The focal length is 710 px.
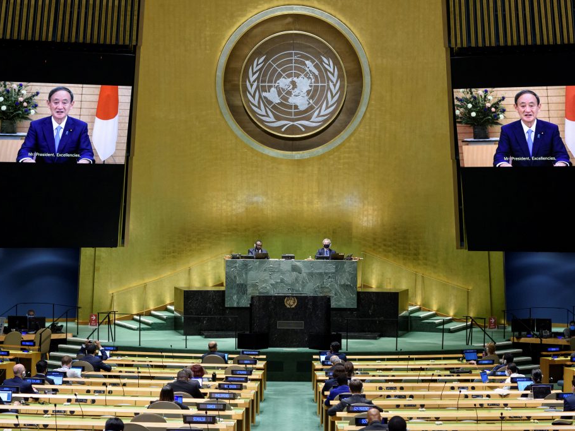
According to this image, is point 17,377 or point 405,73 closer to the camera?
point 17,377

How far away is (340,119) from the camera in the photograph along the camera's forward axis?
17.7m

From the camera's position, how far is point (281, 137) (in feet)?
57.9

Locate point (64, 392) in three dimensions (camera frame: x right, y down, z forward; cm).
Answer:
(-247, 196, 790)

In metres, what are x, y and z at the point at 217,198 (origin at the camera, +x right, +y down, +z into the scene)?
(-1.72, -0.42, 17.45)

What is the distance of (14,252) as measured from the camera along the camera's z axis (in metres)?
17.3

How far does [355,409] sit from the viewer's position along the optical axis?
6.54 meters

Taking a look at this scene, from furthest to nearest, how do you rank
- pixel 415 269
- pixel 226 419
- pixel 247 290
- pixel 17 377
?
pixel 415 269, pixel 247 290, pixel 17 377, pixel 226 419

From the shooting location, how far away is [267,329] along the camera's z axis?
1323 centimetres

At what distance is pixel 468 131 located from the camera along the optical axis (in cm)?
1530

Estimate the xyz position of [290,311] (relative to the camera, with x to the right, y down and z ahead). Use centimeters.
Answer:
(5, 179, 1327)

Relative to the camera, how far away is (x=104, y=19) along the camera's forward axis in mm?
16343

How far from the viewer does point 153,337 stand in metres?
14.5

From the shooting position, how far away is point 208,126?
17.4 m

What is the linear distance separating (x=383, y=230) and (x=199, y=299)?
16.8 feet

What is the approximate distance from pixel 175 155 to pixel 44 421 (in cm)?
1167

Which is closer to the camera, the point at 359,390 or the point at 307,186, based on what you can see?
the point at 359,390

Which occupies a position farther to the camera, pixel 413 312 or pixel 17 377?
pixel 413 312

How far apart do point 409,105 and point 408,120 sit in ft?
1.21

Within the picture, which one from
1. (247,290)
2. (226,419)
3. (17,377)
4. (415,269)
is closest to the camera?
(226,419)

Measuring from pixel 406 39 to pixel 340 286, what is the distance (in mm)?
6627

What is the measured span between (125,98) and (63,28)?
228 centimetres

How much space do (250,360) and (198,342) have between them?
3.43 meters
